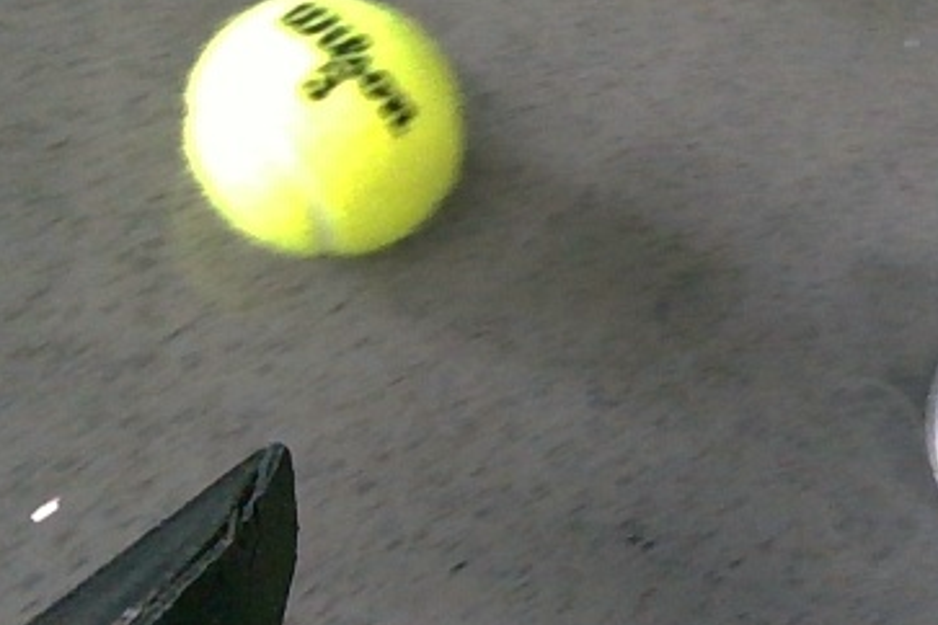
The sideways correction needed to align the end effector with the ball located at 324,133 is eight centimetres left.
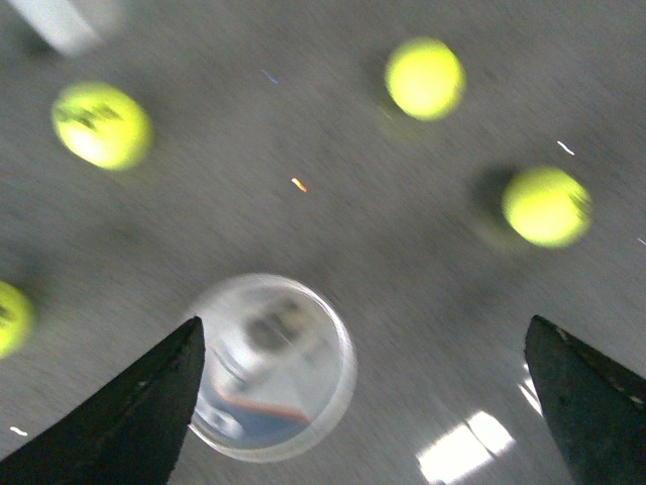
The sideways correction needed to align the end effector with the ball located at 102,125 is nineteen centimetres left.
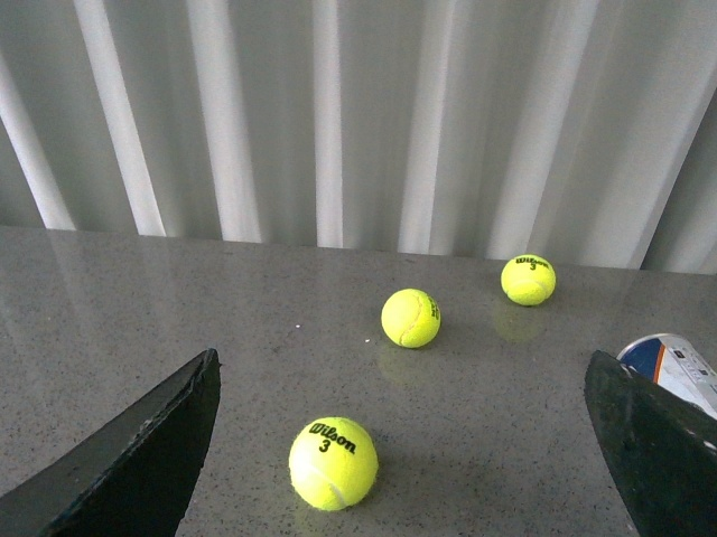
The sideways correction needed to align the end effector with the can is twenty-four centimetres right.
